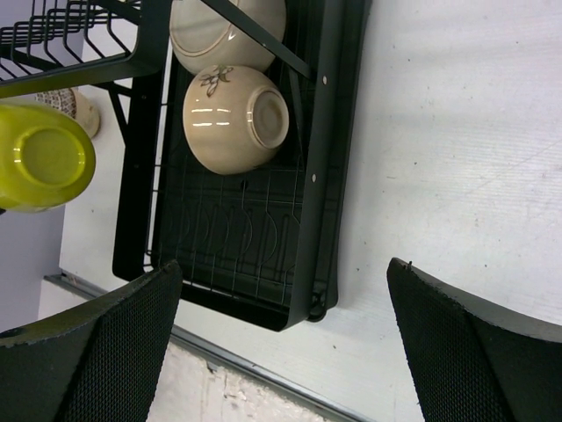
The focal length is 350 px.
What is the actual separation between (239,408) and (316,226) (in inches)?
11.94

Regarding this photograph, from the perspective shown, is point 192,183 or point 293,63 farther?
point 192,183

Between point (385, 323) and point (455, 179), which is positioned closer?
point (455, 179)

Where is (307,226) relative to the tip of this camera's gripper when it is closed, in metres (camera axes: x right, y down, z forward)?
(0.021, -0.008, 0.188)

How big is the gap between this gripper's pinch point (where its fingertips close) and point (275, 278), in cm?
28.4

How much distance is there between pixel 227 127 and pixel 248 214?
15.9 cm

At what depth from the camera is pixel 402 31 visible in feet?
1.239

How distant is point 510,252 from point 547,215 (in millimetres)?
45

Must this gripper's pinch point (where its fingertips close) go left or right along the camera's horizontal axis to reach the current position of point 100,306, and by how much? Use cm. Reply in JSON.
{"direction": "left", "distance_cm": 5.0}

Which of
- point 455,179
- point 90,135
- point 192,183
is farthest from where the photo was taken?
point 90,135

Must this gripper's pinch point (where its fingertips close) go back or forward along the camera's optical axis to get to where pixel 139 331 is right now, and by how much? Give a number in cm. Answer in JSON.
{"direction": "back", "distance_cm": 4.3}

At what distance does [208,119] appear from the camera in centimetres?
32.1

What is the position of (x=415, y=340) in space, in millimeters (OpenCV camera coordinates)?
(44, 43, 119)

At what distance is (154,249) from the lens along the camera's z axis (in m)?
0.528

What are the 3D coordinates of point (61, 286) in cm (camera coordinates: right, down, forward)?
(-49.2, 15.2, 74.3)

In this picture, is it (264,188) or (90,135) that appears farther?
(90,135)

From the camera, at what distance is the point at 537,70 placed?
0.313 metres

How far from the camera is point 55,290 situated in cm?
74.9

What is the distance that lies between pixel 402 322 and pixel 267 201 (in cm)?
30.9

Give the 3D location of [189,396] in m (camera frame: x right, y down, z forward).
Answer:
(-0.154, 0.280, 0.533)

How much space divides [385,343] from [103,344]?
351 millimetres

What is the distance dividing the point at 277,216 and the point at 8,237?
0.635 m

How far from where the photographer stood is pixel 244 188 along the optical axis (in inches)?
18.16

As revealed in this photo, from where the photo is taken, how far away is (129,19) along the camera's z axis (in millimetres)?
173

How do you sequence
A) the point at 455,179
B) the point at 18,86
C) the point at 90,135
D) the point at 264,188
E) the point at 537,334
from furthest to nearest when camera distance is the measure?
1. the point at 90,135
2. the point at 264,188
3. the point at 455,179
4. the point at 18,86
5. the point at 537,334

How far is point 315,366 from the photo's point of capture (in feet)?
1.399

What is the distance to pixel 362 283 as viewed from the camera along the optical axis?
0.398 metres
